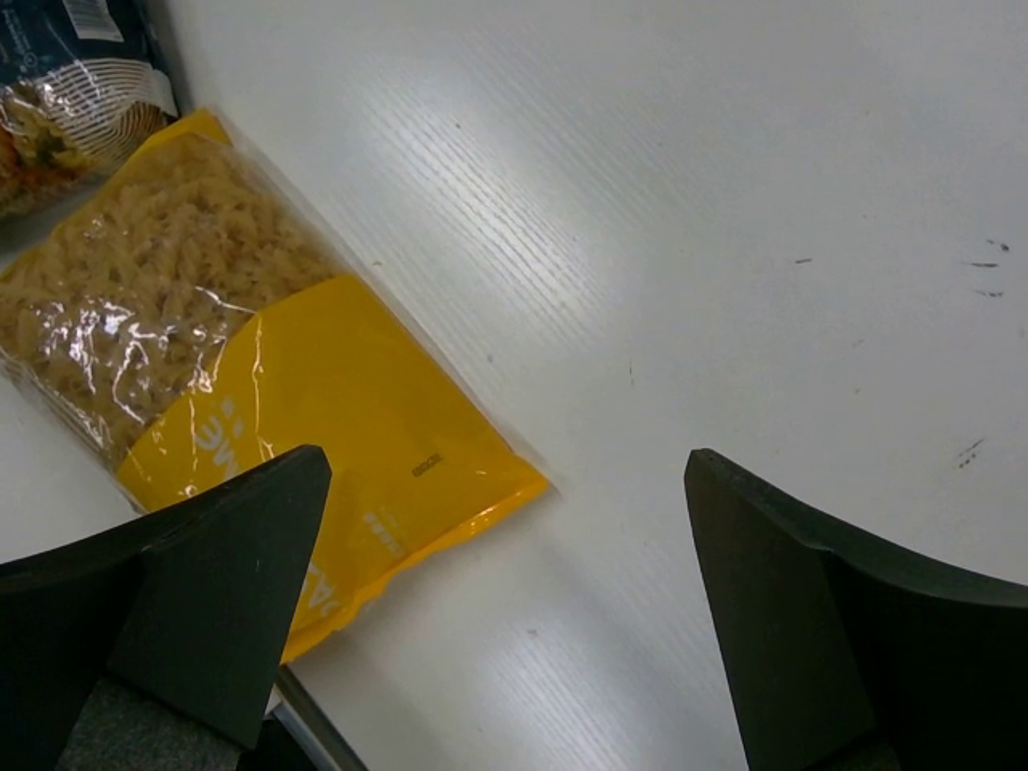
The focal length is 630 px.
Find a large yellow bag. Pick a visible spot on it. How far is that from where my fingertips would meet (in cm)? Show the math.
Where the fingertips would meet: pixel (503, 462), depth ≈ 14.9 cm
Large yellow bag: pixel (190, 328), depth ≈ 29.5 cm
Ahead = object depth - fingertip depth = 29.5 - 14.9 = 14.6 cm
Right of the fingertips ≈ -15.3 cm
Down from the fingertips ≈ -4.4 cm
Total distance = sqrt(ahead^2 + right^2 + down^2) = sqrt(14.6^2 + (-15.3)^2 + (-4.4)^2) = 21.6 cm
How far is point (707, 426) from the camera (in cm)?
30.7
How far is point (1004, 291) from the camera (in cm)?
28.7
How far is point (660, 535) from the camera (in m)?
0.310
